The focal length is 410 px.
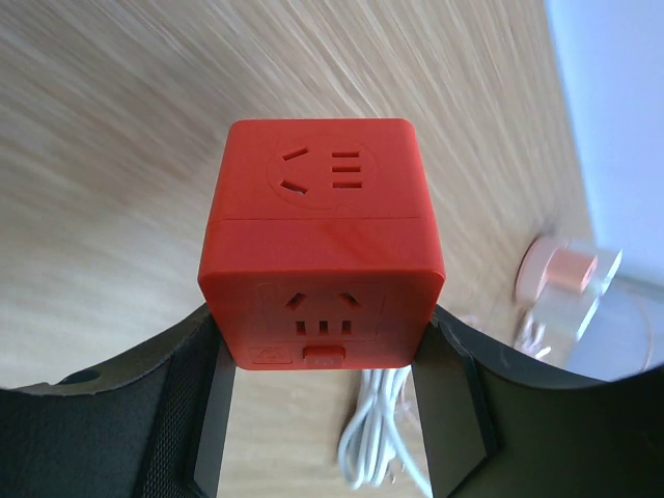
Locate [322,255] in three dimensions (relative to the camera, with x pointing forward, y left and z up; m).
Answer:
(0.095, 0.003, -0.001)

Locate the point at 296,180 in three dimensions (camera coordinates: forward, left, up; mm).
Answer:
(111, 10, 19)

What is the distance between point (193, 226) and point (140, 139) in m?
0.045

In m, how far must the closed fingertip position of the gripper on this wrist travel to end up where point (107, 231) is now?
0.095

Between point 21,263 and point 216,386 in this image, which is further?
point 21,263

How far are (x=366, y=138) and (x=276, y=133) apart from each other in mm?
27

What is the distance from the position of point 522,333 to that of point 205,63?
1.753 ft

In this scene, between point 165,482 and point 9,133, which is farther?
point 9,133

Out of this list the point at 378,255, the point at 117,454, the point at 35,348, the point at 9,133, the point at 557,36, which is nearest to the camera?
the point at 117,454

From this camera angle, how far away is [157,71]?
0.163 metres

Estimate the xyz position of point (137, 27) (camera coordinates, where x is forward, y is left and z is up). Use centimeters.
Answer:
(15.3, 7.5, 8.5)

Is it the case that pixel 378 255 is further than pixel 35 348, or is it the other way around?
pixel 35 348

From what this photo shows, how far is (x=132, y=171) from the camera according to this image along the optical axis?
16.7 cm

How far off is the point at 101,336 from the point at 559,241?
51.0cm

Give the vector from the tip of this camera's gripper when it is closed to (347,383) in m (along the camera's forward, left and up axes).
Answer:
(0.170, -0.014, -0.085)

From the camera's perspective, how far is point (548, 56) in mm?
398

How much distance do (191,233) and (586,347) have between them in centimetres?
95.3

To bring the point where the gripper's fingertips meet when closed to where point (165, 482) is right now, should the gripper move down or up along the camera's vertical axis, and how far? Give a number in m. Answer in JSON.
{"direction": "down", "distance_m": 0.028}

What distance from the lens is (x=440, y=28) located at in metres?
0.274

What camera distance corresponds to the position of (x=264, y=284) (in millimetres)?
95

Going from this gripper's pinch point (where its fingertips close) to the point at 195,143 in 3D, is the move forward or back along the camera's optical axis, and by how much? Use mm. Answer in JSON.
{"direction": "forward", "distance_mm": 33}

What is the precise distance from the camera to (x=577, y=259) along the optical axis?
18.69 inches

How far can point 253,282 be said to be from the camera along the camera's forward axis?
95 mm

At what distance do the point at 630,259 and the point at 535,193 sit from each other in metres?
0.487

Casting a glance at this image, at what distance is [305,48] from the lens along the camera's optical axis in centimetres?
20.6

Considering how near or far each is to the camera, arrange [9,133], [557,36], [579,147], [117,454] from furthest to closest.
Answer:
[579,147], [557,36], [9,133], [117,454]

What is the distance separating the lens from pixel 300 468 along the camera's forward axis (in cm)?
30.9
